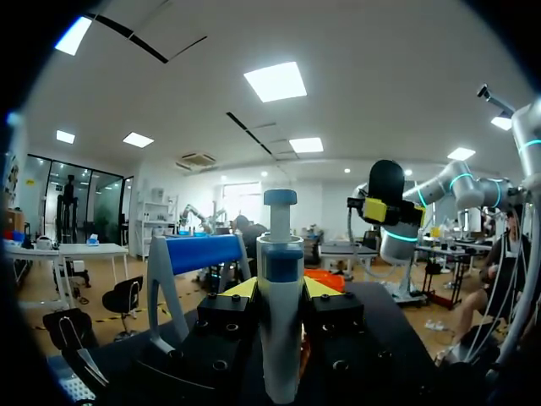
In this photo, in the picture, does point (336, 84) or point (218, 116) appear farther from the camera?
point (218, 116)

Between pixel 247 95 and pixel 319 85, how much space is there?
913 millimetres

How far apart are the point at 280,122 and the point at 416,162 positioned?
135.14 inches

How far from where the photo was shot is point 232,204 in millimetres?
6305

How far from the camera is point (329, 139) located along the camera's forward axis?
315.1 cm

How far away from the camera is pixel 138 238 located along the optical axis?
3.47m

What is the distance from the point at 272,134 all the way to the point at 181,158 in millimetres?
2537

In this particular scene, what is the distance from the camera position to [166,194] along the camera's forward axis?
440.9 cm

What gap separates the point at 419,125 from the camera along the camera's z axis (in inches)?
79.78

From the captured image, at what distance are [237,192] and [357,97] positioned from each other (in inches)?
203.93

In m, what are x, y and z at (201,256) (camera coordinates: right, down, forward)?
(-0.166, 0.095, 0.349)

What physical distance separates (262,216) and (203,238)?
563.6 cm

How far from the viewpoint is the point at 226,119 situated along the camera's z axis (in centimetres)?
248.4

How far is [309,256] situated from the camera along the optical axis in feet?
9.60

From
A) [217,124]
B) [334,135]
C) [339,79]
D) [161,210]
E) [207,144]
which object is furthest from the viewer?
[161,210]

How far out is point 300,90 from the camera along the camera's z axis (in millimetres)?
1753

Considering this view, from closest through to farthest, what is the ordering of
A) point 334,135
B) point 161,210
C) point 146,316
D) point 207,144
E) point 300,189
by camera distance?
point 146,316
point 334,135
point 207,144
point 161,210
point 300,189

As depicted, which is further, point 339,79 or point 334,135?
point 334,135

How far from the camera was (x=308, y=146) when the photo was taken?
3.43 meters

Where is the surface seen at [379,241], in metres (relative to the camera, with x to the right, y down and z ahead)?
(2.817, 0.837, 4.489)

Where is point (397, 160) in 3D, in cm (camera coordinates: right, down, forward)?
(287.1, -125.6, 355.6)

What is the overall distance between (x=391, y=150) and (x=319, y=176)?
2.43 metres

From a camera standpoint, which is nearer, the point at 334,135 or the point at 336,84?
the point at 336,84
